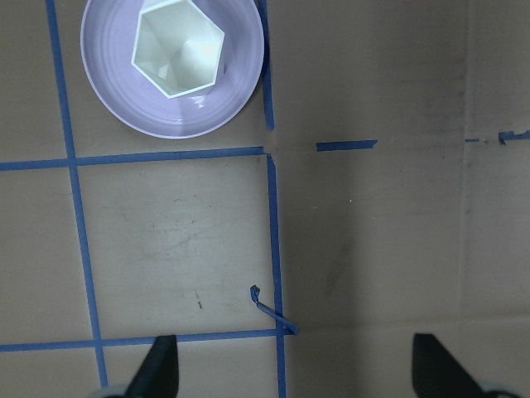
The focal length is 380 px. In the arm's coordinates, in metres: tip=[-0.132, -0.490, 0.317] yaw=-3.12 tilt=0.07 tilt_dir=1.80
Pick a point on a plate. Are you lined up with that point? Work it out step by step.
Plate: at (227, 108)
Spot straight below the gripper: (273, 201)
Error right in the picture ≈ -0.053 m
Error up in the picture ≈ 0.113 m
Picture right, in the arm's axes = (cos(yaw), sin(yaw)) = (cos(-3.12), sin(-3.12)) = (-1.000, -0.022)
Picture up, in the arm's axes = (-sin(yaw), cos(yaw)) = (0.022, -1.000)
Move = error right · picture right + error up · picture up = -0.053 · (-1.000, -0.022) + 0.113 · (0.022, -1.000) = (0.055, -0.112) m
Target = tip + move = (-0.132, -0.490) + (0.055, -0.112) = (-0.077, -0.602) m
Distance to move = √(0.055² + (-0.112)²) = 0.125 m
Lined up (within 0.02 m)? 0.125 ≥ 0.02, so no
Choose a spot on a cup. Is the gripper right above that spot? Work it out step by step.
Cup: at (178, 55)
Spot straight below the gripper: (273, 201)
Error right in the picture ≈ -0.107 m
Error up in the picture ≈ 0.174 m
Picture right, in the arm's axes = (cos(yaw), sin(yaw)) = (cos(-3.12), sin(-3.12)) = (-1.000, -0.022)
Picture up, in the arm's axes = (-sin(yaw), cos(yaw)) = (0.022, -1.000)
Move = error right · picture right + error up · picture up = -0.107 · (-1.000, -0.022) + 0.174 · (0.022, -1.000) = (0.111, -0.172) m
Target = tip + move = (-0.132, -0.490) + (0.111, -0.172) = (-0.021, -0.662) m
Distance to move = √(0.111² + (-0.172)²) = 0.205 m
Lined up (within 0.02 m)? 0.205 ≥ 0.02, so no
